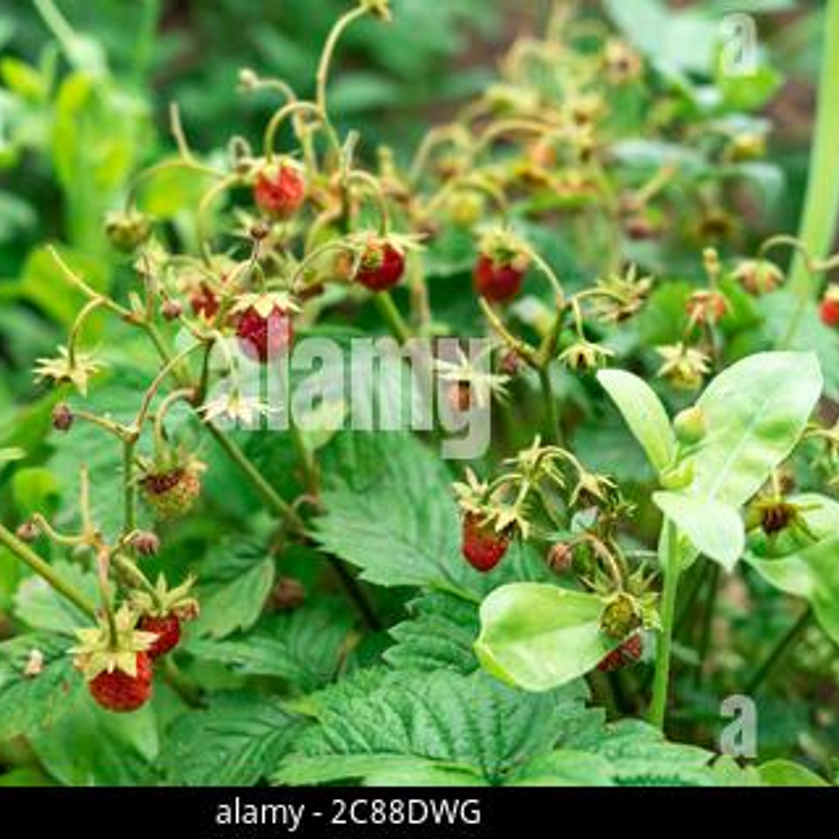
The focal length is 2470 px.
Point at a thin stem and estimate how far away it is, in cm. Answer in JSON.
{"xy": [664, 622], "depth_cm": 44.8}
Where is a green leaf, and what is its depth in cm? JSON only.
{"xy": [431, 730], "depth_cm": 44.0}
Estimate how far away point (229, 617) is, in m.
0.505
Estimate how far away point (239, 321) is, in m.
0.468
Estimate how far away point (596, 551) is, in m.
0.453
